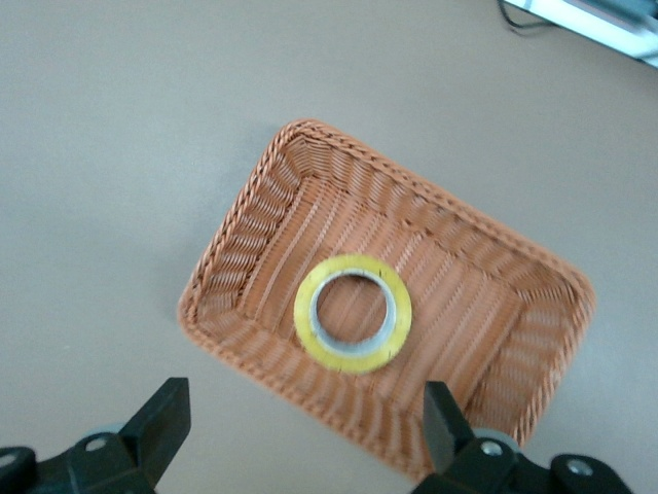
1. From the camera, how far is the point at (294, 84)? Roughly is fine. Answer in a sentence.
The depth is 45 cm.
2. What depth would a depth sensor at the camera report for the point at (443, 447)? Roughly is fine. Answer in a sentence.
The depth is 12 cm.
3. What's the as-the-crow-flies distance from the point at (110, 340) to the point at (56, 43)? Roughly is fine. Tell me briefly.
Close to 35 cm.
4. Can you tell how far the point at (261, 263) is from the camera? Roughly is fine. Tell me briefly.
Maybe 44 cm.
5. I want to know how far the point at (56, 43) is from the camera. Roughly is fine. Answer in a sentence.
The depth is 46 cm.
